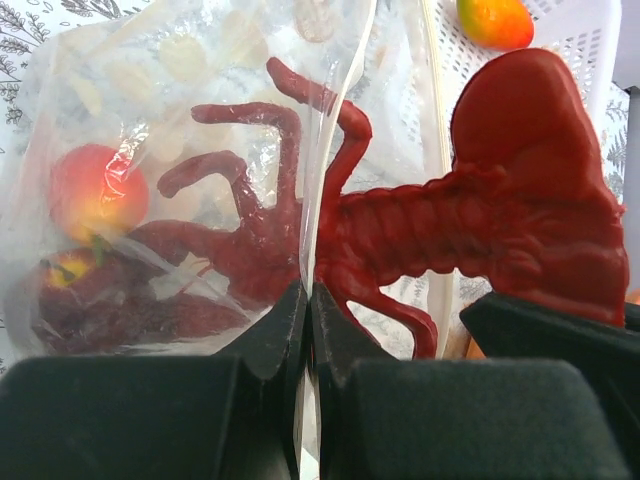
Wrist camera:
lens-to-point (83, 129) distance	26.6 cm.
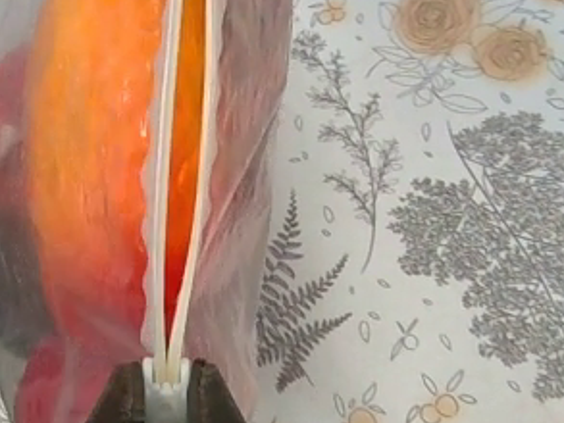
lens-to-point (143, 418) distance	11.0 cm.
